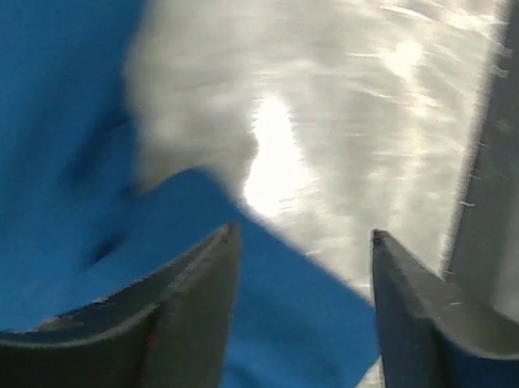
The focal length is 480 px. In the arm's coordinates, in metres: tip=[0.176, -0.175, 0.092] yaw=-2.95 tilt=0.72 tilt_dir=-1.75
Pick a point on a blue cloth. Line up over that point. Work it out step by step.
Blue cloth: at (44, 228)
Where the gripper would land: (257, 181)
Offset right in the image ≈ -0.092 m
Offset up in the image ≈ -0.015 m
Image right, in the arm's axes = (cos(yaw), sin(yaw)) = (cos(-2.95), sin(-2.95)) = (-0.982, -0.190)
Image up, in the arm's axes = (-sin(yaw), cos(yaw)) = (0.190, -0.982)
Move = offset right × image right + offset up × image up = -0.092 × (-0.982, -0.190) + (-0.015) × (0.190, -0.982) = (0.087, 0.032) m
Goal = tip + move = (0.176, -0.175) + (0.087, 0.032) = (0.263, -0.143) m
Distance to move = √(0.087² + 0.032²) = 0.093 m
Lined up before the move (within 0.02 m)? 0.093 ≥ 0.02, so no
